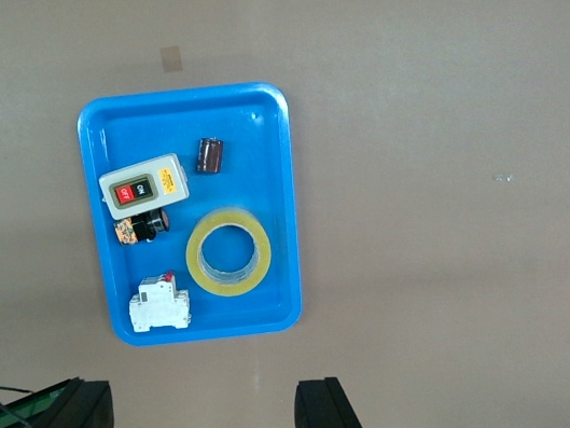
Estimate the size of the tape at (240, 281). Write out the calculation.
Real span ≈ 11.2 cm
Opposite edges: (198, 283), (259, 222)
Span in pixels = √((259 − 198)² + (283 − 222)²) = 86 px
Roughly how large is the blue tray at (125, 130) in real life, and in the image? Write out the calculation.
Real span ≈ 32.9 cm
Opposite edges: (180, 91), (205, 338)
Span in pixels = √((205 − 180)² + (338 − 91)²) = 248 px
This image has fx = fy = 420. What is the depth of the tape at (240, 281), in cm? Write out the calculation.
Depth = focal length × real span / span in pixels = 420 × 11.2 / 86 = 54.7 cm
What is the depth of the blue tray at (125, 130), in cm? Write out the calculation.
Depth = focal length × real span / span in pixels = 420 × 32.9 / 248 = 55.7 cm
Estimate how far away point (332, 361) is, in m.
0.632
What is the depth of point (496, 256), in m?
0.602
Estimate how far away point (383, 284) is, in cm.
60.7
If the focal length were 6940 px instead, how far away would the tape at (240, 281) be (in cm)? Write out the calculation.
Depth = focal length × real span / span in pixels = 6940 × 11.2 / 86 = 903.8 cm
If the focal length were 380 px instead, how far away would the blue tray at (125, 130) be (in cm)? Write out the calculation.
Depth = focal length × real span / span in pixels = 380 × 32.9 / 248 = 50.4 cm
